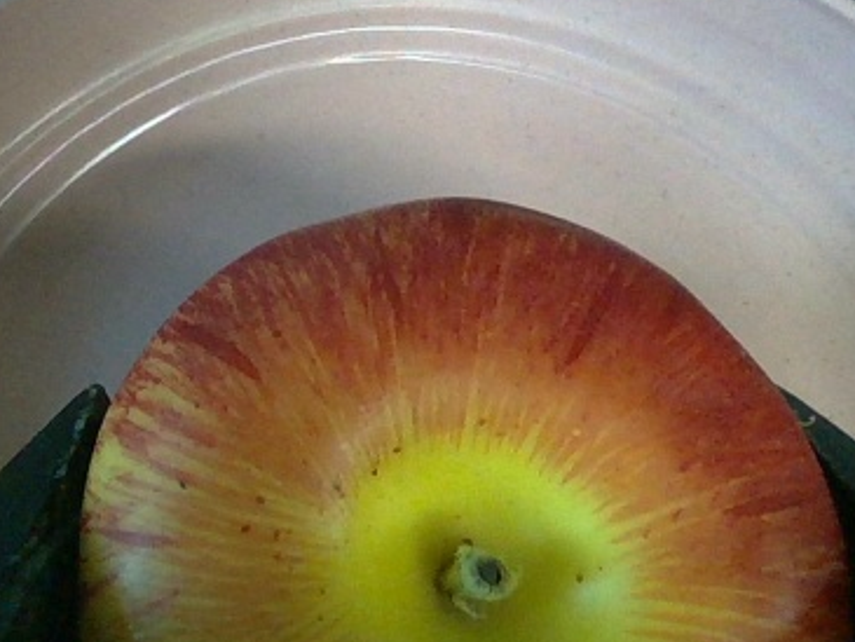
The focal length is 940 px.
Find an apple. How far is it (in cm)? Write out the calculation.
Pixel: (441, 481)
Opposite edges: (89, 477), (820, 473)
Size in pixels = √((820 - 89)² + (477 - 473)²) = 731 px
Physical size ≈ 6.0 cm
Distance = focal length × physical size / size in pixels = 940 × 6.0 / 731 = 7.7 cm
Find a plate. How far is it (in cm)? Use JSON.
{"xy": [261, 62], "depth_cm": 15.2}
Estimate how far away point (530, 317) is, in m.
0.076
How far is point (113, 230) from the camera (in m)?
0.146
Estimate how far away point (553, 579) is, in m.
0.071
